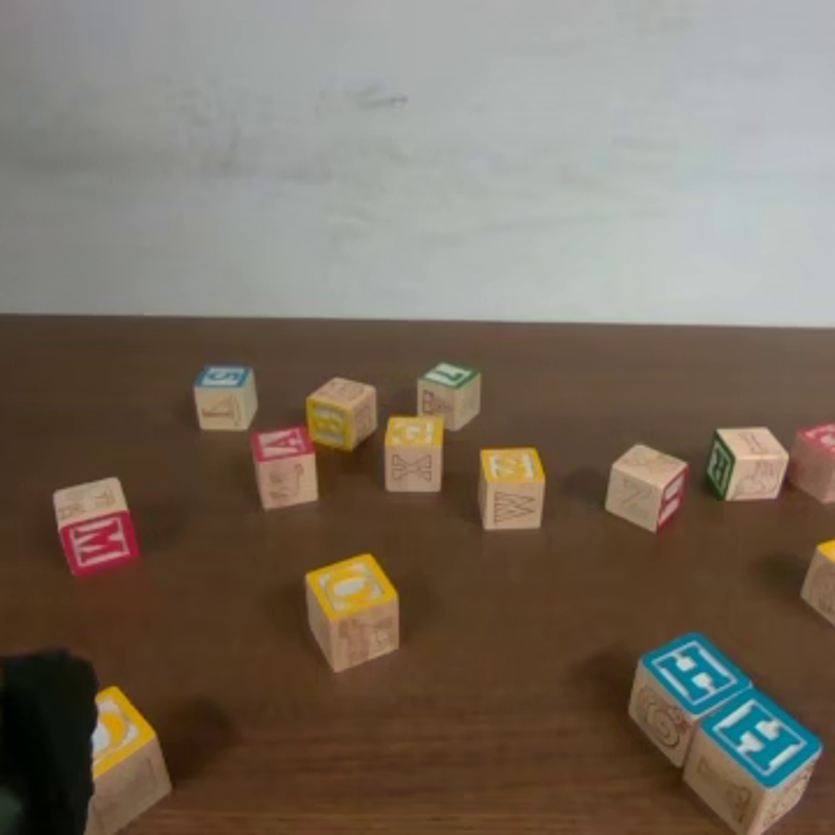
How far is the yellow block @ <353, 590> laterally from where the fingertips are? Tell me briefly.
Close to 4.5 centimeters to the left.
From where this photo was taken, how far away is the yellow block @ <353, 590>? Tell me briefly.
31.0 centimeters from the camera.
